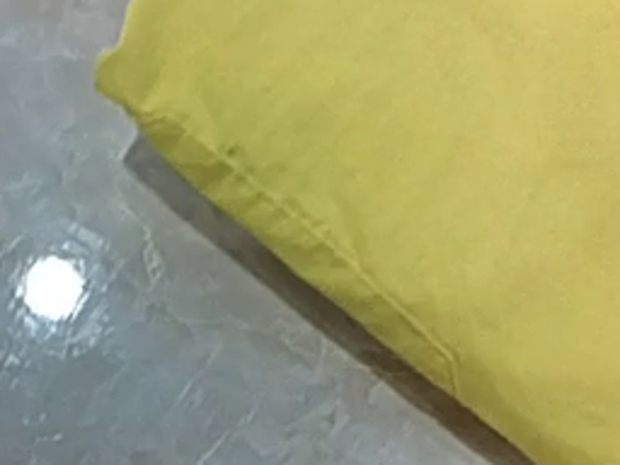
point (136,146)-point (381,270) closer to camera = Point (381,270)
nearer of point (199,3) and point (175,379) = Point (199,3)
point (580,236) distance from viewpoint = 24 centimeters
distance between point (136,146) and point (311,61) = 9 centimeters
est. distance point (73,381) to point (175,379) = 3 centimeters
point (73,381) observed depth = 27 centimeters
